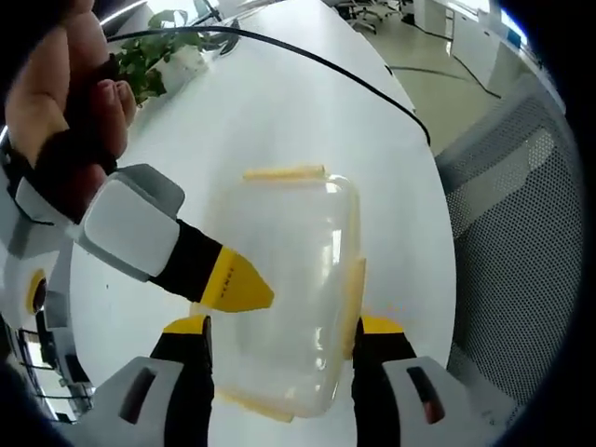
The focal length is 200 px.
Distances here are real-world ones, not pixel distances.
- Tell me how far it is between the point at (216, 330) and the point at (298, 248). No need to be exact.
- 14 centimeters
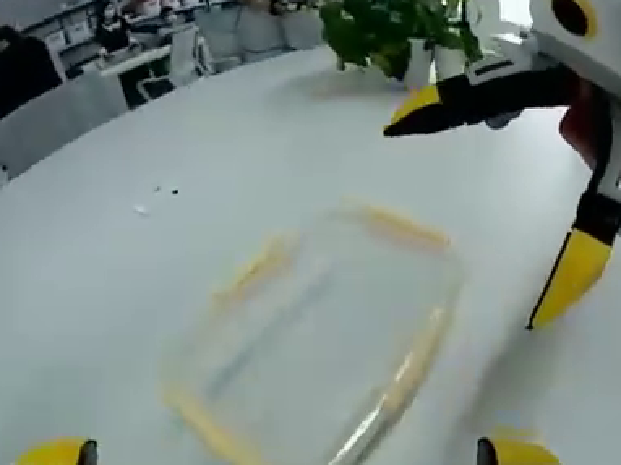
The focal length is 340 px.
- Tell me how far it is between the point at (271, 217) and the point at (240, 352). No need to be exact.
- 17 centimeters
